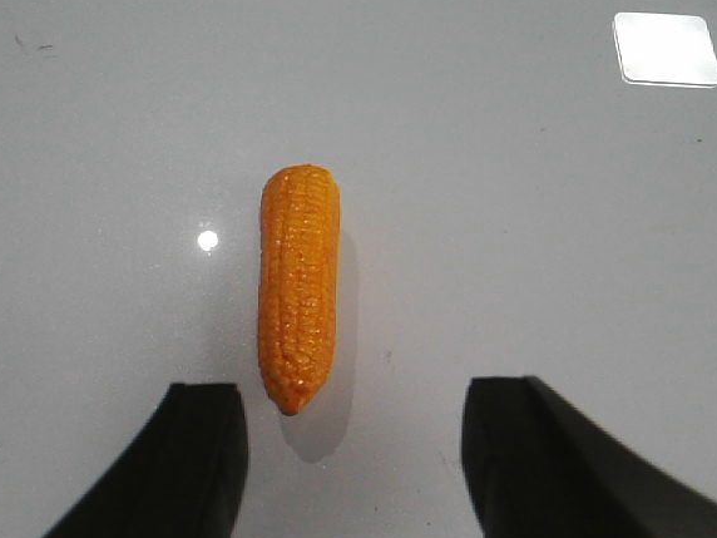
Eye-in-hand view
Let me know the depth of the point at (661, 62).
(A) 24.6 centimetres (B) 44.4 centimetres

B

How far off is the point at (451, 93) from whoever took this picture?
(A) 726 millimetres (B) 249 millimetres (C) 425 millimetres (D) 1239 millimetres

C

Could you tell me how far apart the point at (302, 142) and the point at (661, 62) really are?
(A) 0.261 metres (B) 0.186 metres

A

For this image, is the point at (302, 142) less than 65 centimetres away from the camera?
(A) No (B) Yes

B

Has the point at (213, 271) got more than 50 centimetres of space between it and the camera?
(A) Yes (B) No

B

